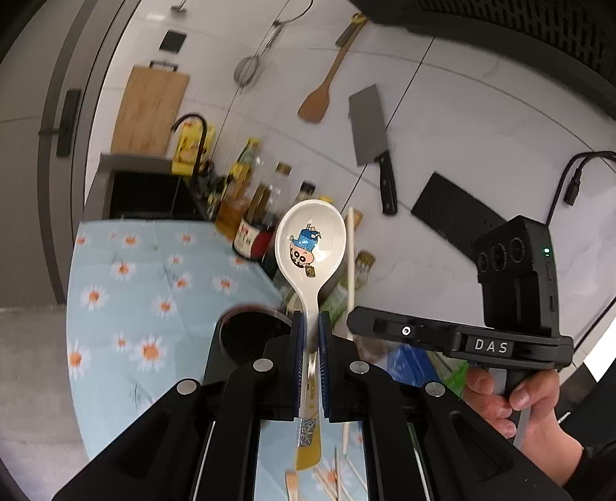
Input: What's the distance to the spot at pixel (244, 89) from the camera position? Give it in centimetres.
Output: 84.4 cm
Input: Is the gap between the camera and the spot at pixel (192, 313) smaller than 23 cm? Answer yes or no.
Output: no
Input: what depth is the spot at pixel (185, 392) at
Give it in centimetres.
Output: 6.1 cm
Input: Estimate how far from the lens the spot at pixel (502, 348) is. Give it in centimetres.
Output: 9.1 cm
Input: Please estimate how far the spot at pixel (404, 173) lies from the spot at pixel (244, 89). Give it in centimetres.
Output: 81.3 cm
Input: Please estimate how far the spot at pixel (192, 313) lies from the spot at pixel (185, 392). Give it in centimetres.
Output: 39.6 cm
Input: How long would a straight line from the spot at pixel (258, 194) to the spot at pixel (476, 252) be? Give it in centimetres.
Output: 47.1 cm
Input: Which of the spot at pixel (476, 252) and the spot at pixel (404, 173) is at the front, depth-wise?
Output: the spot at pixel (476, 252)
